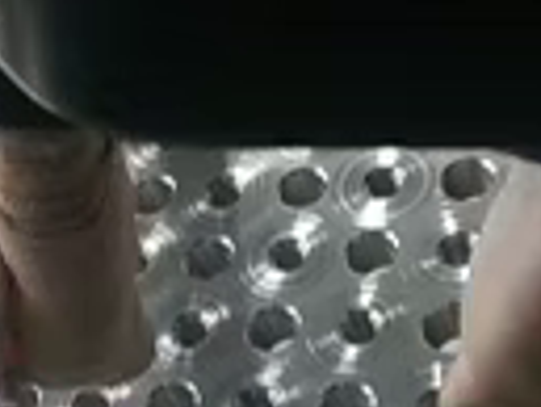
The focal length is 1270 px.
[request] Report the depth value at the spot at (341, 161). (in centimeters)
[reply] approximately 21.6 cm
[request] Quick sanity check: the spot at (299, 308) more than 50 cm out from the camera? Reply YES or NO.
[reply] NO
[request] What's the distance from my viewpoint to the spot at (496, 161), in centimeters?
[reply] approximately 20.5 cm
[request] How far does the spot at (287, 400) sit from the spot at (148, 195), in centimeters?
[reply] approximately 5.4 cm
